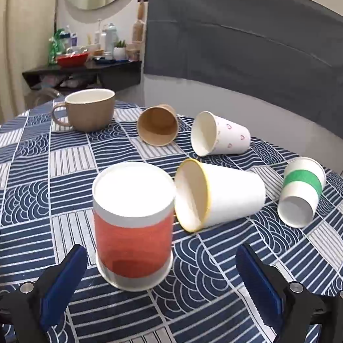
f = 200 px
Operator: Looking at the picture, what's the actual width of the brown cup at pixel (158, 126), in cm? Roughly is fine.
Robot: Somewhere near 7 centimeters.
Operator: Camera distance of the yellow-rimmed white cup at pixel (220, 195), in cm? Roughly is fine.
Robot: About 18 centimeters.
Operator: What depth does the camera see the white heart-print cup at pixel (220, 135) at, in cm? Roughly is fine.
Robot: Roughly 29 centimeters.
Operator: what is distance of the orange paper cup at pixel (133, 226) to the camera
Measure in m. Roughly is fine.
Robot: Looks like 0.11 meters.
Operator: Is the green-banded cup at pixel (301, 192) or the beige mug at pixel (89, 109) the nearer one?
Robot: The green-banded cup is closer to the camera.
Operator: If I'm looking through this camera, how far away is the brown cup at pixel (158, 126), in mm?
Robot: Close to 353 millimeters.
